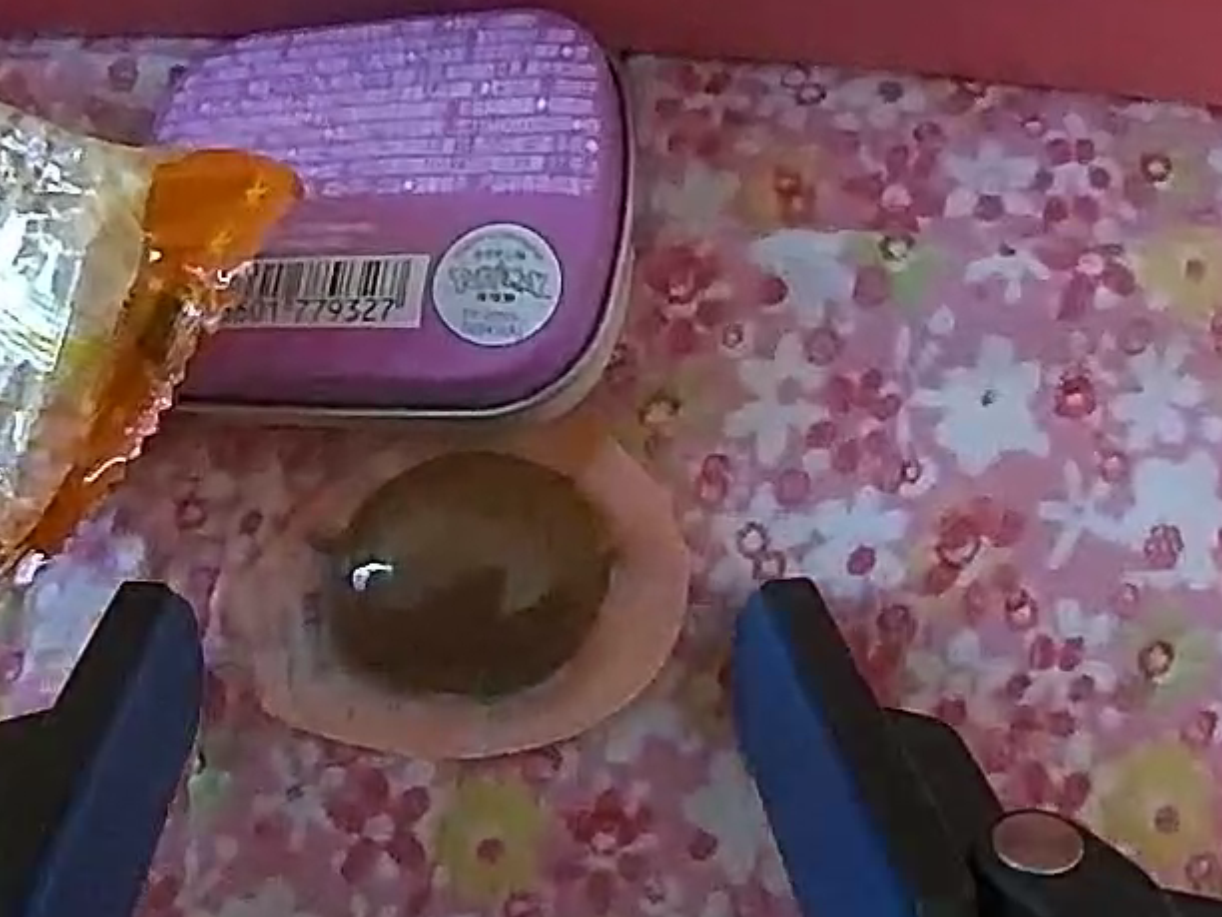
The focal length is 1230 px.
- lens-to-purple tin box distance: 12.2 cm.
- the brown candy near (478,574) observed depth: 11.8 cm.
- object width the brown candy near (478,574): 2.9 cm.
